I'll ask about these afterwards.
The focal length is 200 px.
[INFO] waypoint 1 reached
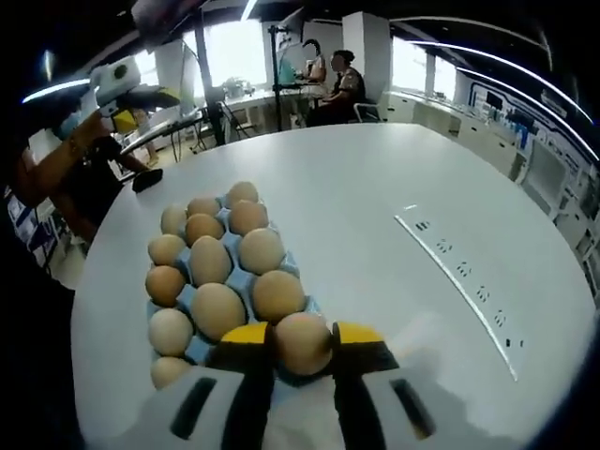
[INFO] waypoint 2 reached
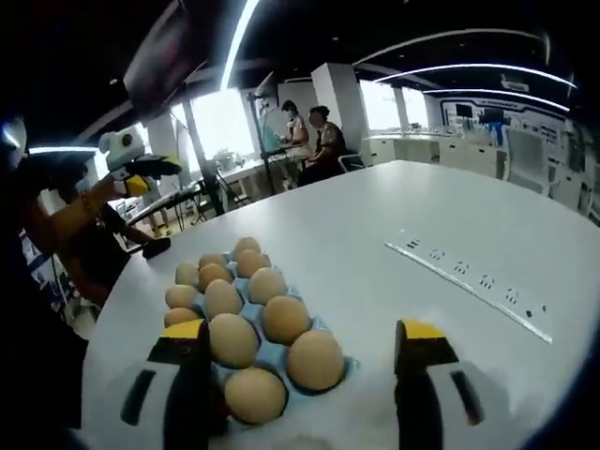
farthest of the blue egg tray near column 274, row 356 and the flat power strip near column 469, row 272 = The flat power strip
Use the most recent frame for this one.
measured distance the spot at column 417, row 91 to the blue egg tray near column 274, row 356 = 7.488 metres
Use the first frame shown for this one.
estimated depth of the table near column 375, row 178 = 0.319 metres
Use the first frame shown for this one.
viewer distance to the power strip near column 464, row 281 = 0.164 metres
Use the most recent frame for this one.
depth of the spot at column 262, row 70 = 3.049 metres
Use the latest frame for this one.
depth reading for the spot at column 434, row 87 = 4.160 metres
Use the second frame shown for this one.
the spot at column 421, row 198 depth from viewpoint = 0.390 metres
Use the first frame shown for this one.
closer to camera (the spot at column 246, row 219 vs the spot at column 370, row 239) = The spot at column 246, row 219
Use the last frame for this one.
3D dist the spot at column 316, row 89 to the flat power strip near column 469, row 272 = 4.698 metres
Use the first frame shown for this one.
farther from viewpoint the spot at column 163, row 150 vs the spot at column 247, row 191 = The spot at column 163, row 150
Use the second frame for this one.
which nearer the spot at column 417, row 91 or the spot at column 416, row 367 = The spot at column 416, row 367
